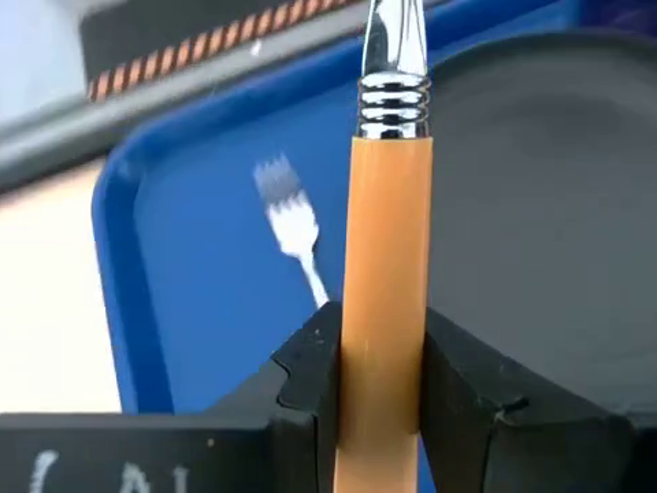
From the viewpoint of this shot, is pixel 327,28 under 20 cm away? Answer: nope
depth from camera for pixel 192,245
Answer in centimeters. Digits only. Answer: 30.8
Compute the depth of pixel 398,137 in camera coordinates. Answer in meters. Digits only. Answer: 0.083
